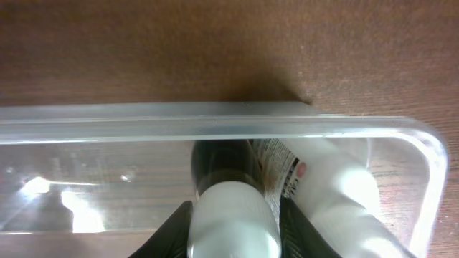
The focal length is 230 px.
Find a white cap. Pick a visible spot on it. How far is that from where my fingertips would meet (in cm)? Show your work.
Where the fingertips would meet: pixel (226, 213), depth ≈ 9.5 cm
White cap: pixel (233, 228), depth ≈ 6.9 cm
Forward = object depth - fingertip depth = 6.9 - 9.5 = -2.6 cm
Right of the fingertips ≈ 0.2 cm
Down from the fingertips ≈ -0.5 cm
Straight-line distance = √(forward² + right² + down²) = √((-2.6)² + 0.2² + (-0.5)²) = 2.7 cm
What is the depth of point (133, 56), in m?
0.166
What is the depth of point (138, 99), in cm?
17.4
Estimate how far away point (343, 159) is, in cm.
8.7
